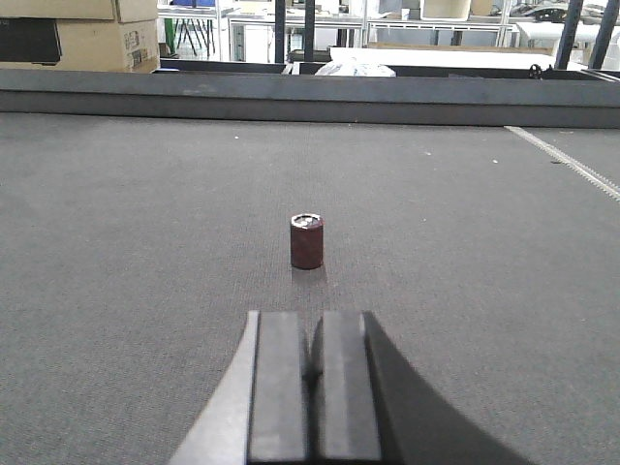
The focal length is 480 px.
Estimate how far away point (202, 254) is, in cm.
45.0
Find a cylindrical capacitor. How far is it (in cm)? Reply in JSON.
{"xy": [305, 241], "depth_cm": 42.1}
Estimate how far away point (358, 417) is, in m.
0.081
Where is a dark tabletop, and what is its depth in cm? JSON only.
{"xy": [145, 243], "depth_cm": 46.6}
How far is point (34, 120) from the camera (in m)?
0.856
